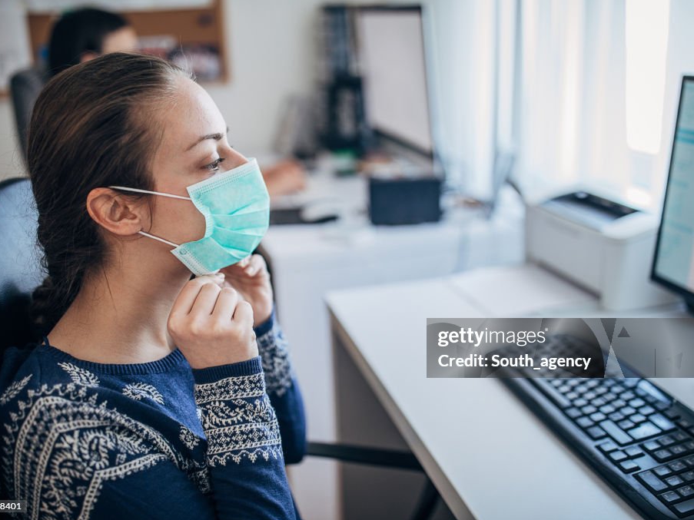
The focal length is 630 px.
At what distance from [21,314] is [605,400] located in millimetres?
798

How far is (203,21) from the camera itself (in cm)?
271

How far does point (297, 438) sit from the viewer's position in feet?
3.41

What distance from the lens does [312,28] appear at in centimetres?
276

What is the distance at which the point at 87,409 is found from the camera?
27.3 inches

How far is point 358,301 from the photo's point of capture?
50.6 inches

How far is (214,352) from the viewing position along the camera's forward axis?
0.78 metres

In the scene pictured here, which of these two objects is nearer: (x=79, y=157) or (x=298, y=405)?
(x=79, y=157)

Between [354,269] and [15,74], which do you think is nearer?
[354,269]

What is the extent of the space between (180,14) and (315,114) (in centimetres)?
72

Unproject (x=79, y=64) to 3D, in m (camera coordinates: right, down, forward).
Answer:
(-0.34, -0.25, 0.80)

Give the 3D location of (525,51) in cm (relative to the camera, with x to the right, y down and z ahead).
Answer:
(48, -57, 169)

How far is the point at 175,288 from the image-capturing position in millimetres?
892

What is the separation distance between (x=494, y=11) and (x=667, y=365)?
1263 mm

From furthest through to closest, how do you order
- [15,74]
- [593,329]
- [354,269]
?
1. [15,74]
2. [354,269]
3. [593,329]

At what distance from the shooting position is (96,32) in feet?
6.75

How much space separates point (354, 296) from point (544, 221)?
0.43 metres

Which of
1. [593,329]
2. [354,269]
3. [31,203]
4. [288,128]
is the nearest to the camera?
[31,203]

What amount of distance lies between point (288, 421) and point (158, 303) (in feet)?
1.00

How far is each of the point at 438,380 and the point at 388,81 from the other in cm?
134

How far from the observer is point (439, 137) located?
224 cm

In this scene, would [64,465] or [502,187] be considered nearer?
[64,465]

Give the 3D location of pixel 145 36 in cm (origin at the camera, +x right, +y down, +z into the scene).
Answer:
(-88, -98, 274)
